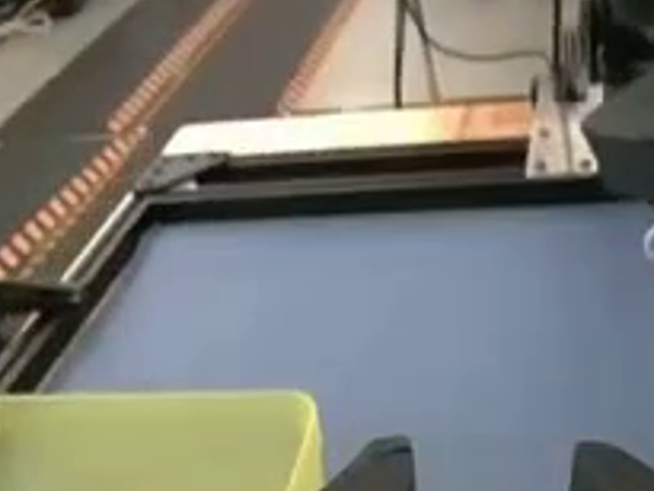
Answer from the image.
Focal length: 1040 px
Query: Is point (269,215) more than 200 centimetres from where the picture was taken? Yes or no?
Result: no
Query: Tell me which of point (499,14) and point (556,406) is more distant from the lens.
Result: point (499,14)
Query: Check which of point (240,384) and point (186,224) is farther from the camera.
Result: point (186,224)
Query: I want to know how far point (352,288) is from the camera. Report lengths in centimetres. Digits only.
Result: 65.7
Query: How far into the scene is point (390,164), counting from the camera, in centimetres? Digits only.
Result: 77.9
